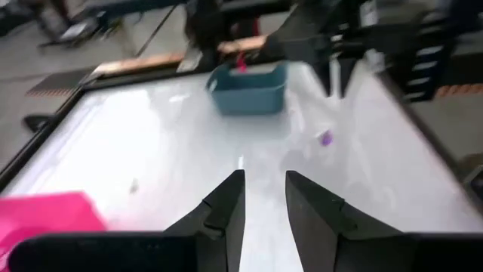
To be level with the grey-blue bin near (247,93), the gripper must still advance 13.2 inches.
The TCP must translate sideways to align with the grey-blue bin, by 0.2 inches to the left.
